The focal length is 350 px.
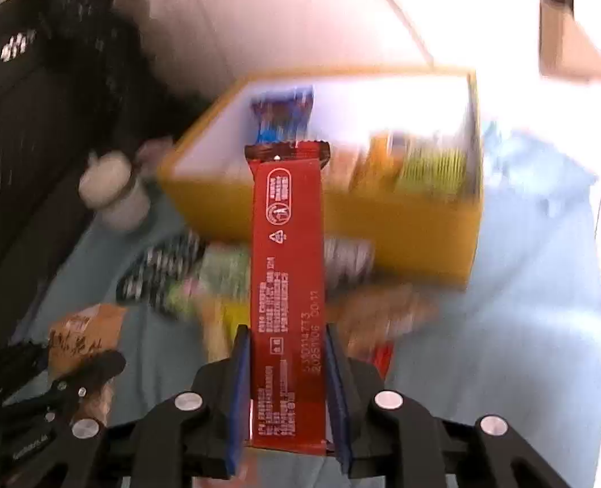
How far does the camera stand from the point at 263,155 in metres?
0.137

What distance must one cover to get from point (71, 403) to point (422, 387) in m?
0.261

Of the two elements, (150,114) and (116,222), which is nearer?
(116,222)

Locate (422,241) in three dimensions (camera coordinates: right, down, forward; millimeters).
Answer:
(100, -2, 274)

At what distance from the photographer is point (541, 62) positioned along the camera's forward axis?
329 mm

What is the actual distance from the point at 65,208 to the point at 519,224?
63.1cm

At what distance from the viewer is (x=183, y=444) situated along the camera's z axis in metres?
0.062

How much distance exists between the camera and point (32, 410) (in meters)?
0.137

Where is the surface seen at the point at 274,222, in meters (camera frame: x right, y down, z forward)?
(-0.009, -0.008, 0.127)

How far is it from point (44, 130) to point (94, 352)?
44.1 centimetres

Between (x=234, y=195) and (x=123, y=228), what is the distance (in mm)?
237

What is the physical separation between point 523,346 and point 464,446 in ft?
0.828

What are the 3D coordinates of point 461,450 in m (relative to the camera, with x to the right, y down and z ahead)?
(0.037, 0.047, 0.063)

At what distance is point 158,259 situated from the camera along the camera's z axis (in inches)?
17.51

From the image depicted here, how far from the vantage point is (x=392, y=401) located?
2.90 inches

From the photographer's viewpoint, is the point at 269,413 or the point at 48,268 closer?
the point at 269,413

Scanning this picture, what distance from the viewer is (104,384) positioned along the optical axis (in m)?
0.189

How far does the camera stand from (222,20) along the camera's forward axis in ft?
1.448

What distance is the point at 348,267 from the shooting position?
0.307m

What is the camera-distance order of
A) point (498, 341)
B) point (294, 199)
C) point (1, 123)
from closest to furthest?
point (294, 199), point (498, 341), point (1, 123)

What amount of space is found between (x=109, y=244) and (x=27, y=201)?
0.158 metres

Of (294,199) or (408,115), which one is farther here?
(408,115)

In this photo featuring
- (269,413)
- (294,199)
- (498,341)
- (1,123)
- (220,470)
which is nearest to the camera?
(220,470)
